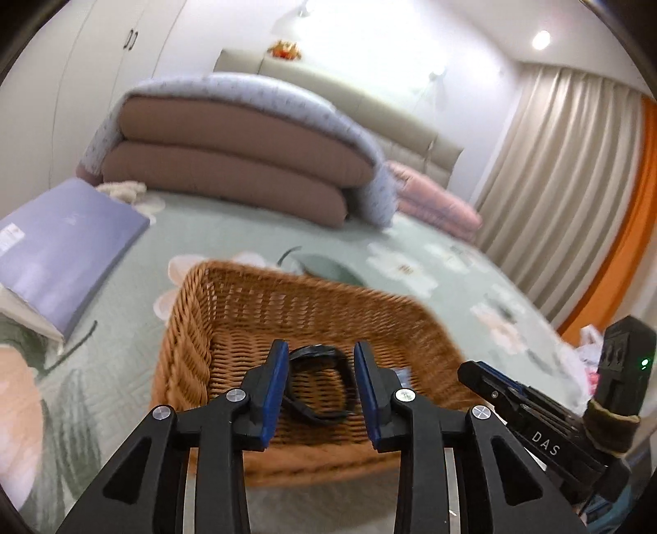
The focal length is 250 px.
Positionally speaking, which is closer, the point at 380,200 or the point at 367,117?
the point at 380,200

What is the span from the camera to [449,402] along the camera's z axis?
229mm

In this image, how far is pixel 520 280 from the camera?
57.00 inches

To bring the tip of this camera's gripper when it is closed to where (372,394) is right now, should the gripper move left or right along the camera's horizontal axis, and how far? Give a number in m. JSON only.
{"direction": "right", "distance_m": 0.017}

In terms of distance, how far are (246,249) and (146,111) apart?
0.39 m

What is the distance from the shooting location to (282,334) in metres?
0.26

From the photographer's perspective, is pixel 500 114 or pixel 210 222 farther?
pixel 500 114

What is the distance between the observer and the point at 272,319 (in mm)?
256

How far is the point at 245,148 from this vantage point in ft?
1.52

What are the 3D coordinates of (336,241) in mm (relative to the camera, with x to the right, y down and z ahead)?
(28, -87, 551)

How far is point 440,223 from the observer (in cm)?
126.1

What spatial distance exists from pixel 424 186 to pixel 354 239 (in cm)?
78.9

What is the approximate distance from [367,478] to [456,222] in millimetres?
1416

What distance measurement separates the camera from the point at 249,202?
52.4cm

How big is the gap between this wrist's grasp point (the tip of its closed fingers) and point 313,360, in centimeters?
6.8

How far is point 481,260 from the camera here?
117.3 centimetres

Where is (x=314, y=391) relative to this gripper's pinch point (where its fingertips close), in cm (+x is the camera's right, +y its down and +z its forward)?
(-0.8, 6.2, 7.8)

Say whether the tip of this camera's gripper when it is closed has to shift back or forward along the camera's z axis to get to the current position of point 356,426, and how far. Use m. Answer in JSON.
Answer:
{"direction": "forward", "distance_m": 0.067}

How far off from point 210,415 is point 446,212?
4.652 ft

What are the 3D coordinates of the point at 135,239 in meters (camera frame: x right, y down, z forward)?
(-0.273, -0.061, 0.292)

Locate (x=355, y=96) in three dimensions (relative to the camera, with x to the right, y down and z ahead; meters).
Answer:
(0.204, -1.177, 1.292)

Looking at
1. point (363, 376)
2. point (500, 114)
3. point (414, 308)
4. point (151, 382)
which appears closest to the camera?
point (363, 376)

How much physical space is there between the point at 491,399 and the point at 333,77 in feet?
5.77

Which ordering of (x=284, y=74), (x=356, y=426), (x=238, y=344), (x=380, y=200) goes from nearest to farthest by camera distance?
1. (x=356, y=426)
2. (x=238, y=344)
3. (x=380, y=200)
4. (x=284, y=74)

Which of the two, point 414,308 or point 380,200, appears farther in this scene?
point 380,200

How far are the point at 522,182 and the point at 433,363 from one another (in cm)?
206.3

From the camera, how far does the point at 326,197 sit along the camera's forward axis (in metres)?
0.58
